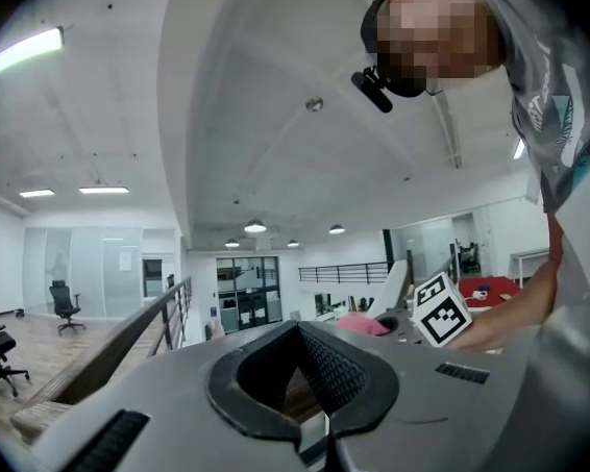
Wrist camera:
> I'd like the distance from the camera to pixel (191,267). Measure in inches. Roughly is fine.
261 inches.
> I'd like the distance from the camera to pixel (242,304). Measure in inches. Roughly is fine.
311 inches.
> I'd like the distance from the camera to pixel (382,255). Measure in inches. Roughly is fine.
237 inches.
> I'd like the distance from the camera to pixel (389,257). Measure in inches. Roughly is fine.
233 inches.
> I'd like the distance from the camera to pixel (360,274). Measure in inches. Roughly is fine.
262 inches.
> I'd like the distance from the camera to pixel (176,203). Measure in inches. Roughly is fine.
82 inches.
